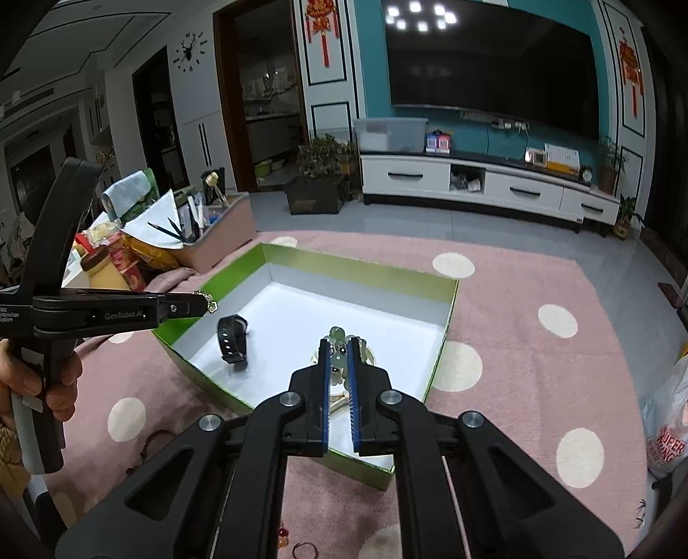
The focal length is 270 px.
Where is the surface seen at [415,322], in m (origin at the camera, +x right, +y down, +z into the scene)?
(0.091, 0.053, 0.312)

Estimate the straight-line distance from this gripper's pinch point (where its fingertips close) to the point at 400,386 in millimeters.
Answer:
145

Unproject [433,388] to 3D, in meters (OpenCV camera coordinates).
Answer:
(0.093, 0.109, 0.237)

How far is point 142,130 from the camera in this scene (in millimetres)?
2486

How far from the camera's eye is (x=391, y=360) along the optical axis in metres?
0.271

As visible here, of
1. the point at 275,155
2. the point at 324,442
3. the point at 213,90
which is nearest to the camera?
the point at 324,442

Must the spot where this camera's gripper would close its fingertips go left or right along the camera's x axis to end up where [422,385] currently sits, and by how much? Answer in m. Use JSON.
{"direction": "right", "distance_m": 0.080}

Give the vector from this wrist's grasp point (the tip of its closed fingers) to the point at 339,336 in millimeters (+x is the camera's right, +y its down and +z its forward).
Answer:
(-2, -3, 23)

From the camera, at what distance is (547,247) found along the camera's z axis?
123.2 cm

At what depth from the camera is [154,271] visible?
0.462m

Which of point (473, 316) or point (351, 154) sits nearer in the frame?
point (473, 316)

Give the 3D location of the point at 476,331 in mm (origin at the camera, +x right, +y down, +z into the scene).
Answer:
(166, 64, 289)

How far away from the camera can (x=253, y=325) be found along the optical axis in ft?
1.104

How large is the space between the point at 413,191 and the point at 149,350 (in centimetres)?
171.5

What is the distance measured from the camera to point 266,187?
8.554ft

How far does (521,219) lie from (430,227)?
0.737 m

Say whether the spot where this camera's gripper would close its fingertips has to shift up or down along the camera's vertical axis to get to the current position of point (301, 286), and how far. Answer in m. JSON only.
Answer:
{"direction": "up", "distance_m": 0.026}

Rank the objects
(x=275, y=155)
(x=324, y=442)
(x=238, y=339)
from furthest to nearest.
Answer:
1. (x=275, y=155)
2. (x=238, y=339)
3. (x=324, y=442)

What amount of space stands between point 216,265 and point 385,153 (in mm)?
1467

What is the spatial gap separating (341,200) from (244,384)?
5.602 feet

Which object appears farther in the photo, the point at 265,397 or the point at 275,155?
the point at 275,155

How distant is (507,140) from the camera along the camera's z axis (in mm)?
1453

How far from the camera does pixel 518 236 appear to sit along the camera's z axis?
4.426ft

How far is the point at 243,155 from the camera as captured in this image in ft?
8.032

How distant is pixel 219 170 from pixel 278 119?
10.621ft

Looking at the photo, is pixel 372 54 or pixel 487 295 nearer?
pixel 487 295

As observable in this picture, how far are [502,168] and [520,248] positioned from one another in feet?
1.765
